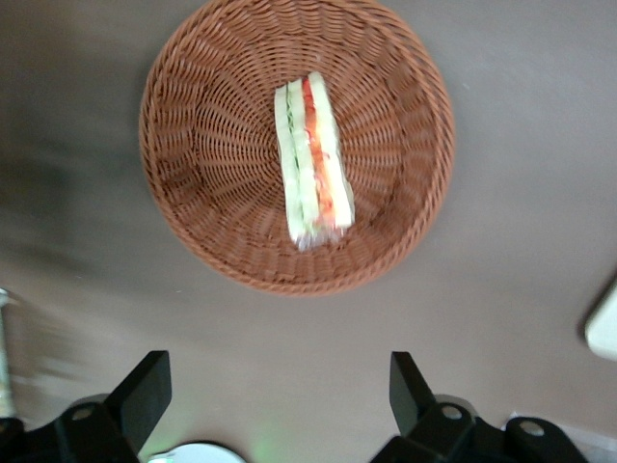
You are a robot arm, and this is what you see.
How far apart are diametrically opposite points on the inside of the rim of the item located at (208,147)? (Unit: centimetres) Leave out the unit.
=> 27
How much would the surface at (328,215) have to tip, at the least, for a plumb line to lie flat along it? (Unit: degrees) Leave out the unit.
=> 62
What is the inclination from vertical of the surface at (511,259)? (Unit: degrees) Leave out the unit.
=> 90
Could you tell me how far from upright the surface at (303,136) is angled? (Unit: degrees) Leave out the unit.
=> 43
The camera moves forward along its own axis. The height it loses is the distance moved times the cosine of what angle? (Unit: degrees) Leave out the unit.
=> 25
